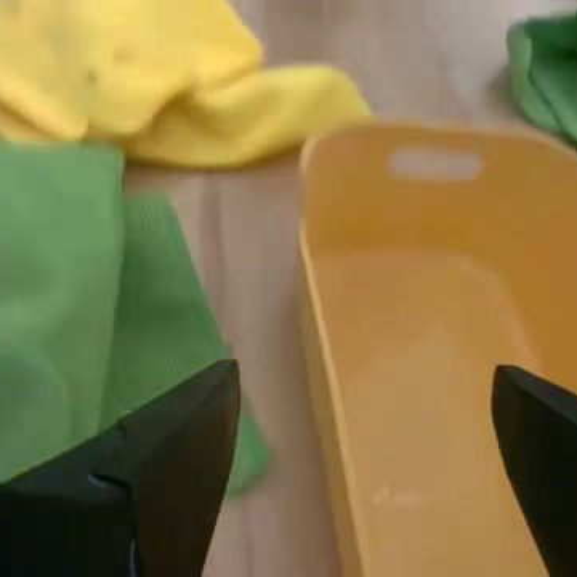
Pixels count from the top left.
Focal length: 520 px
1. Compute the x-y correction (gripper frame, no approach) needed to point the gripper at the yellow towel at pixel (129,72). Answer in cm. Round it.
11 centimetres to the left and 7 centimetres up
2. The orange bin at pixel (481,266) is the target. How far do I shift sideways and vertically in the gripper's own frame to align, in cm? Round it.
7 centimetres to the right and 3 centimetres down
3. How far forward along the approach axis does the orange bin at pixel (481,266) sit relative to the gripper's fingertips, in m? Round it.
0.17 metres
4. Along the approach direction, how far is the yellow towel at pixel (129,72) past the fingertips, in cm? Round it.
17 centimetres
